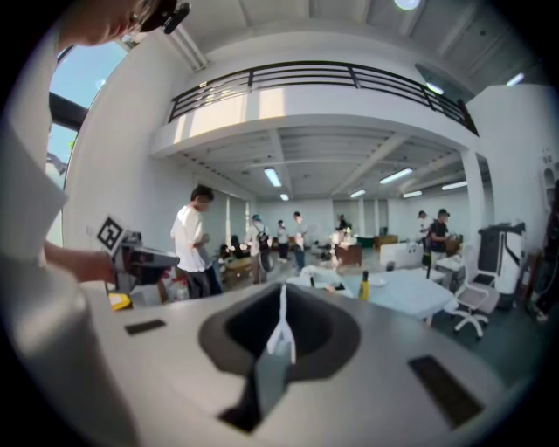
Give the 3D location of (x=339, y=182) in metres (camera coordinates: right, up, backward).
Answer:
(2.020, 1.347, -4.477)

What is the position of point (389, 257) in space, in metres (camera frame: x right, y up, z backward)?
(3.207, -1.153, -3.255)

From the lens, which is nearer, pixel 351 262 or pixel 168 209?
pixel 168 209

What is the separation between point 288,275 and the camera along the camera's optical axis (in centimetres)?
345.7

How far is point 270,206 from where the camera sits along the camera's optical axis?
5.677m

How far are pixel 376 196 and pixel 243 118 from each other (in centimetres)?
583.1

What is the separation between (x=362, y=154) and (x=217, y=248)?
4.486 m

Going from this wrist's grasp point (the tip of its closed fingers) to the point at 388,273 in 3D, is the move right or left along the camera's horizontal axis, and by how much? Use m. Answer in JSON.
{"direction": "right", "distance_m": 0.952}

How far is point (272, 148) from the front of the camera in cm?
229.9

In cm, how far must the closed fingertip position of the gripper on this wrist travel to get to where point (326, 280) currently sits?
83.6

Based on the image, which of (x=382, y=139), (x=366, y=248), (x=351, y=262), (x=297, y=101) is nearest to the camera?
(x=297, y=101)

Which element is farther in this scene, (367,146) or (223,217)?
(223,217)

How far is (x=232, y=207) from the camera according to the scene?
471.3 centimetres

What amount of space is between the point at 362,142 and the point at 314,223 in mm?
3850

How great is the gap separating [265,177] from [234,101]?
2671mm

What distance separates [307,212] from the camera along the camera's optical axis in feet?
18.171

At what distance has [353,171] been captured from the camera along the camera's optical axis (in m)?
3.396

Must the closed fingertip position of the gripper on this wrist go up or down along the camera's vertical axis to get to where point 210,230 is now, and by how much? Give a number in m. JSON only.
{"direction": "down", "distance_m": 0.253}

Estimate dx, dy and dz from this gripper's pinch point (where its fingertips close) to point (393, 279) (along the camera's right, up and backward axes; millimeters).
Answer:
(904, -445, -726)

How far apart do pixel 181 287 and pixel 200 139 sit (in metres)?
2.088

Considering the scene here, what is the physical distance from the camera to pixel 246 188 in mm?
5079

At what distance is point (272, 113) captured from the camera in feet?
3.915

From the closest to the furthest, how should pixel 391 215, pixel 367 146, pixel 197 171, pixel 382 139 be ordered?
1. pixel 382 139
2. pixel 367 146
3. pixel 197 171
4. pixel 391 215

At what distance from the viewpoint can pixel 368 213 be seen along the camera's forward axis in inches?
203.24

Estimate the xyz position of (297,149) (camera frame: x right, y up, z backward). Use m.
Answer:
(0.263, 1.336, -2.351)

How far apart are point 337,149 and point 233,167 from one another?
2411 mm

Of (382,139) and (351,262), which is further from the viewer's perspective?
(351,262)
